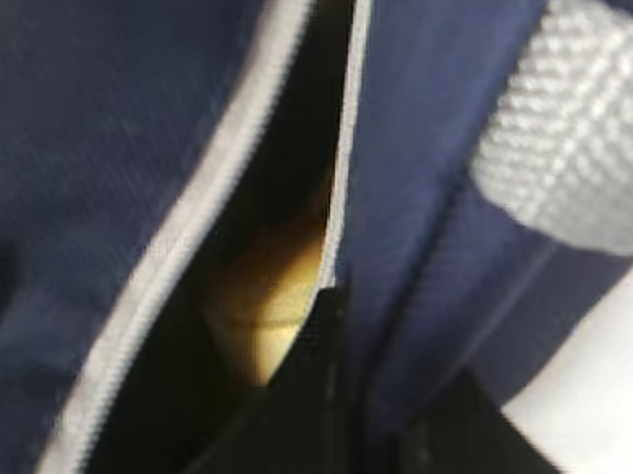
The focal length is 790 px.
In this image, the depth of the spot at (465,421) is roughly 82 millimetres.
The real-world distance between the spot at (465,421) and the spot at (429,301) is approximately 22 millimetres.
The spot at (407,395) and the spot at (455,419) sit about 7 millimetres from each other.
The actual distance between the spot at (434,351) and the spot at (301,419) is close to 20 millimetres.
